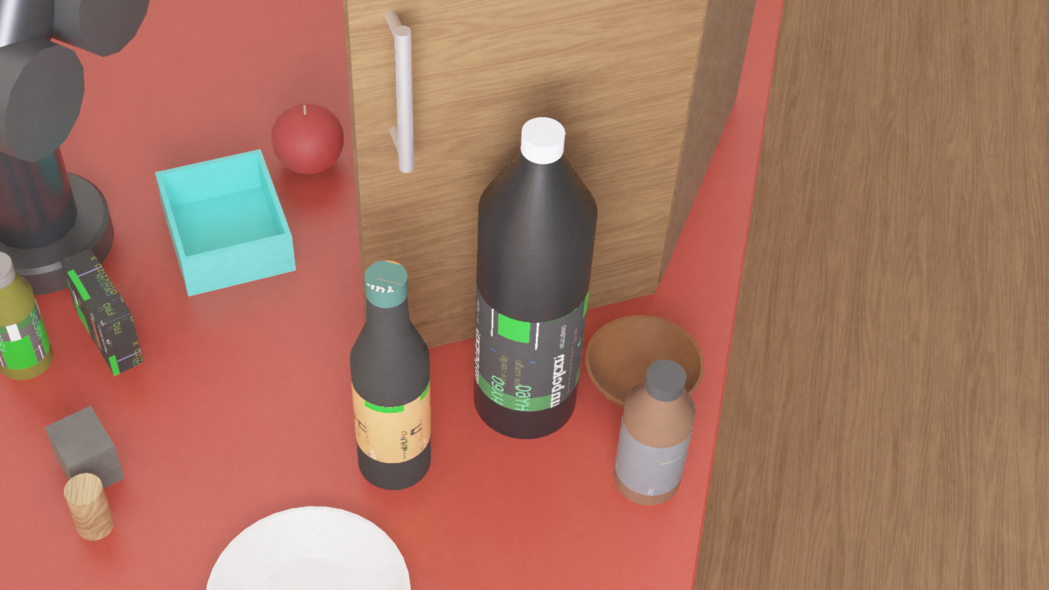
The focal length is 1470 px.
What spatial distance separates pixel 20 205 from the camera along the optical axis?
1253mm

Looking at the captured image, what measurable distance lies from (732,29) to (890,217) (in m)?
1.329

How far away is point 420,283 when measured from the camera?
47.73 inches

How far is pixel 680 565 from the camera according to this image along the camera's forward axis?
1.157 metres

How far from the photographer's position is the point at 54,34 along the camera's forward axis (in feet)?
3.942

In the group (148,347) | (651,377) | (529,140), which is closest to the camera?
(529,140)

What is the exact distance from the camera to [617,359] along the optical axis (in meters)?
1.280

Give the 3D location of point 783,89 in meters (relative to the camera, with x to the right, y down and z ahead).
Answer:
(0.485, -0.384, 2.742)

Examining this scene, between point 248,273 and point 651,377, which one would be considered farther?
point 248,273

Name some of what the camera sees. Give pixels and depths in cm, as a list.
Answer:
- bottle (391, 385): 108.3 cm
- bowl (635, 350): 128.6 cm

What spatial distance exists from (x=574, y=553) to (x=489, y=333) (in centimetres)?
18.7

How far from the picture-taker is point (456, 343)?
1.290 meters

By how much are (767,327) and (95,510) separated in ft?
4.741

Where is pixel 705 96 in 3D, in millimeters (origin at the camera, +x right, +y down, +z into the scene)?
(154, -169, 1248)

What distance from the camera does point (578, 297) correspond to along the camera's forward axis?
3.647 feet

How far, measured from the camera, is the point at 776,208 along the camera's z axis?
2542 mm

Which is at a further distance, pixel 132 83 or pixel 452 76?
pixel 132 83

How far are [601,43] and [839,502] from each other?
1.258 m
